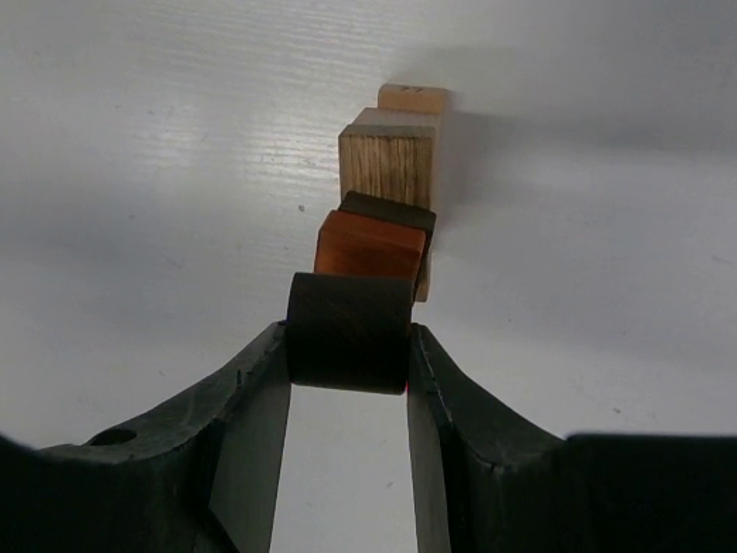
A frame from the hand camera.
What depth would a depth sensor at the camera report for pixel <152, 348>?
12.3 in
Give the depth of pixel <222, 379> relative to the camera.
4.1 in
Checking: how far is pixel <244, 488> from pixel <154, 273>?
8.4 in
